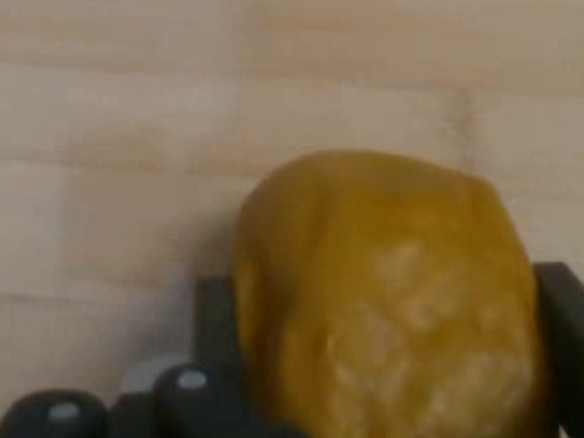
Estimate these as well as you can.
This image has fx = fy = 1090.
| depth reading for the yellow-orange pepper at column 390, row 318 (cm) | 16 |
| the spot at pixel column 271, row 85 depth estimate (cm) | 27 |
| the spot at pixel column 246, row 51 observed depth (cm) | 27 |
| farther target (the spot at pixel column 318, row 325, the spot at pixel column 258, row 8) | spot at pixel column 258, row 8 |
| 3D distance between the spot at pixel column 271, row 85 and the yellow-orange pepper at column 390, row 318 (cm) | 12 |
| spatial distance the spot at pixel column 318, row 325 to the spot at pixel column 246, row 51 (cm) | 12 |
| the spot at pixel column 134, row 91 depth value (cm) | 27 |
